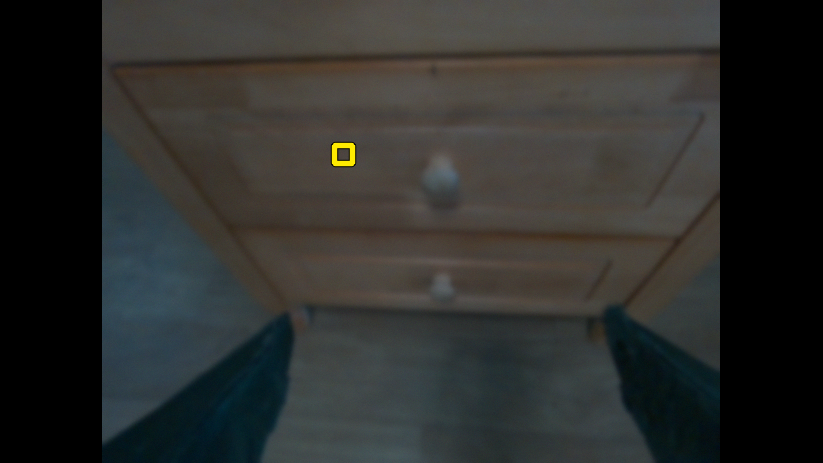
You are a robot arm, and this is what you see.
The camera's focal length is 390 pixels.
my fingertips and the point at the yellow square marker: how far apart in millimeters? 174
